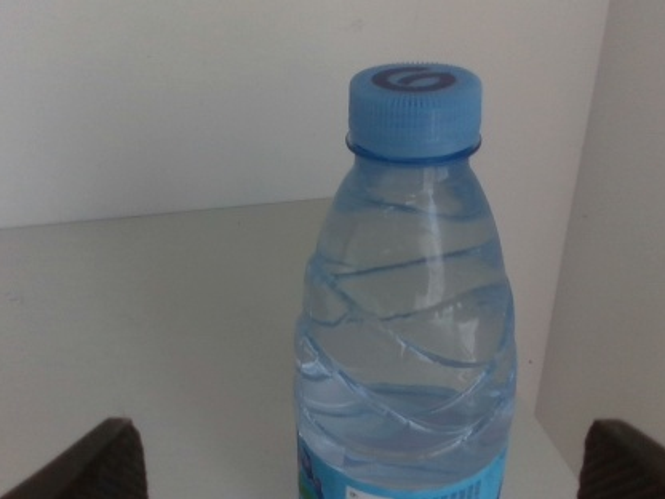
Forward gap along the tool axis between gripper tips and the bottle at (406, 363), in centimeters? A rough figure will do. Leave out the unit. 7
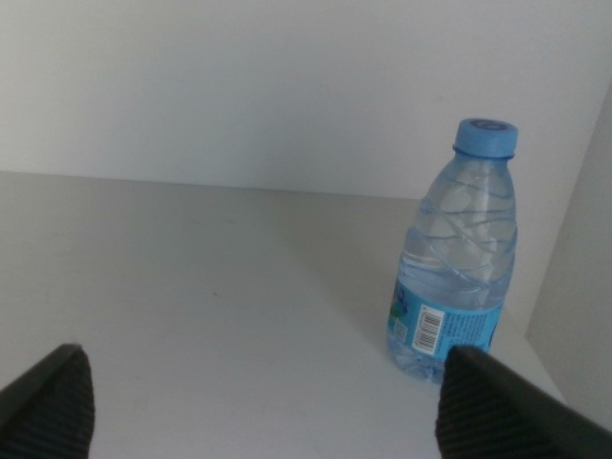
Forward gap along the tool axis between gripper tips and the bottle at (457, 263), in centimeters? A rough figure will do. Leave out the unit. 21
